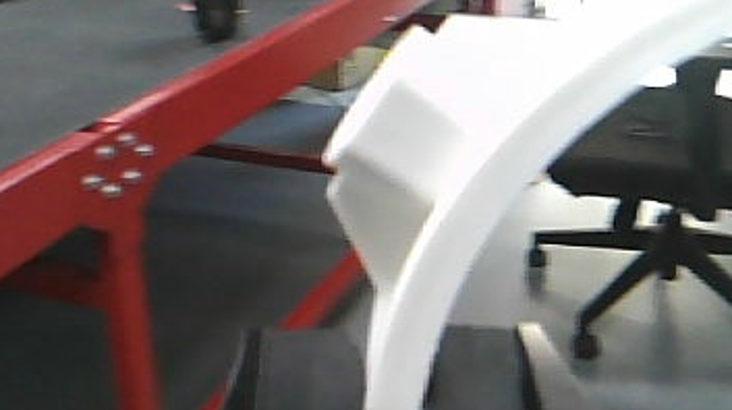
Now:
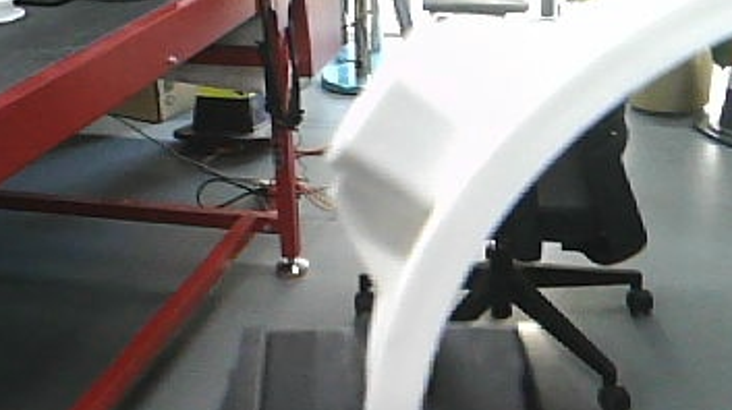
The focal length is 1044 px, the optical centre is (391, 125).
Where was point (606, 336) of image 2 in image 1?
out of view
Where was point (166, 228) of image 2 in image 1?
hidden
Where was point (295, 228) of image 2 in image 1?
hidden
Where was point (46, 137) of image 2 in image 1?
[290, 77]
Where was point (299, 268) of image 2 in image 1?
hidden
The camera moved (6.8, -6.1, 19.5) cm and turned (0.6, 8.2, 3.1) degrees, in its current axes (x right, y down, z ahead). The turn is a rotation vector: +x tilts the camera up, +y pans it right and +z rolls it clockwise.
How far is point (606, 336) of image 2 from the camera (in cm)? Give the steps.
Match in image 1: out of view, so can't triangulate
Estimated depth ~ 212.2 cm
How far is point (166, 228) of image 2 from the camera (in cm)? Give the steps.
Match in image 1: hidden, so can't triangulate
Estimated depth ~ 263.1 cm
